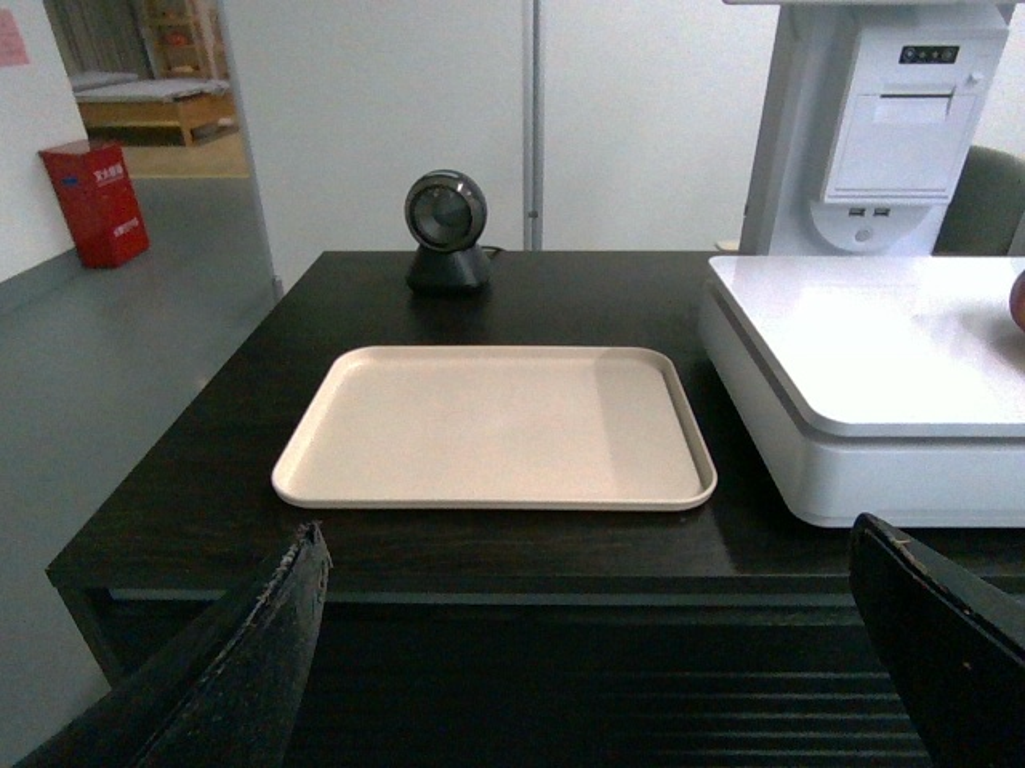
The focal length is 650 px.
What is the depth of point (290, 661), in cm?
8.7
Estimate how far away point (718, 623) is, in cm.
39.5
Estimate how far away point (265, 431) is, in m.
0.52
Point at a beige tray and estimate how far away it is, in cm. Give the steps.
Pixel: (422, 428)
Edge pixels: (299, 425), (697, 429)
Apparent size = sqrt((697 - 299)^2 + (429 - 425)^2) = 398 px
Physical size ≈ 30.6 cm
Distance = focal length * physical size / apparent size = 650 * 30.6 / 398 = 50.0 cm
